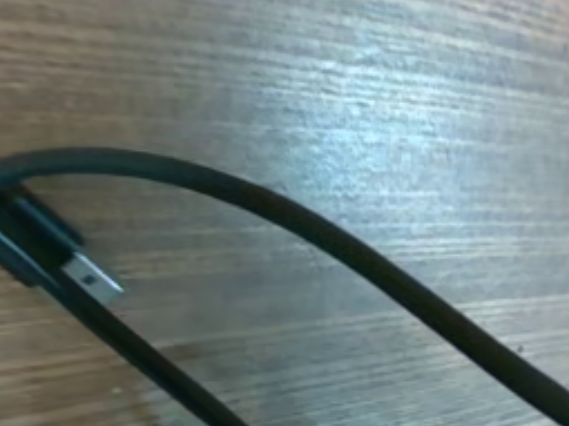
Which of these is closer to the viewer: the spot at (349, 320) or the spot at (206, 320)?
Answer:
spot at (206, 320)
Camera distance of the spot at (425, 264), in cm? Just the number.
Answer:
20.7
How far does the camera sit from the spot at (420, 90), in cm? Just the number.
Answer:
19.5
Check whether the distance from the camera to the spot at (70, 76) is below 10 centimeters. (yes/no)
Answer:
no
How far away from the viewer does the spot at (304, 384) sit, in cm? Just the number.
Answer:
18.8
